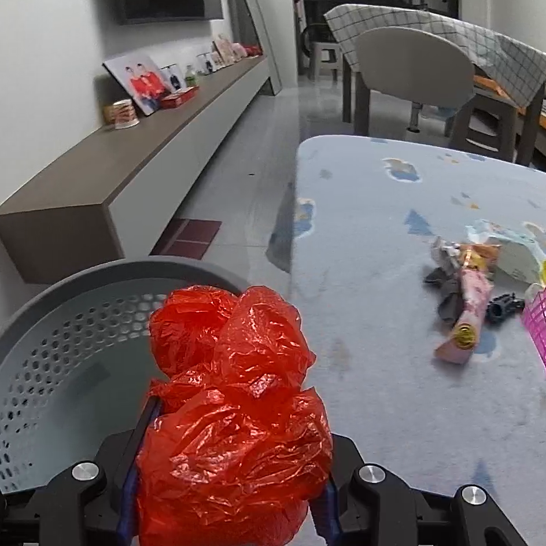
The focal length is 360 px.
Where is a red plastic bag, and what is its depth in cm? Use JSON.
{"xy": [233, 465], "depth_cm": 7.6}
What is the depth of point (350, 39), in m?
0.870
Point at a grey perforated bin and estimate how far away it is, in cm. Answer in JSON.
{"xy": [66, 373], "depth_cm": 34.0}
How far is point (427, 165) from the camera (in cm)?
46.5
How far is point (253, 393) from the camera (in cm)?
9.3
